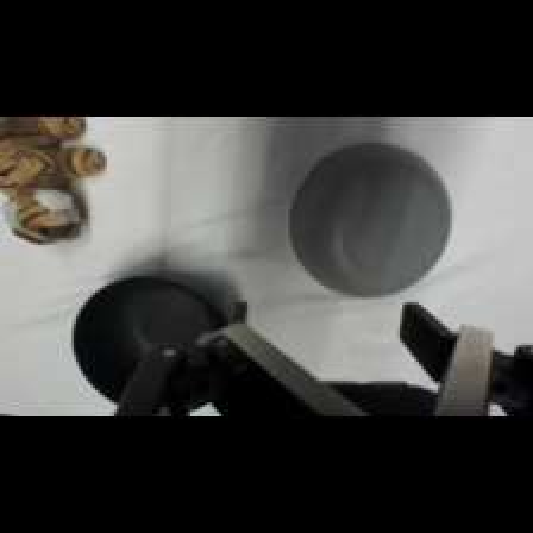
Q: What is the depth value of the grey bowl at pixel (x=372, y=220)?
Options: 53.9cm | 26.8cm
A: 26.8cm
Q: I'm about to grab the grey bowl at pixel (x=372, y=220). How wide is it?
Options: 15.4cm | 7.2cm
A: 15.4cm
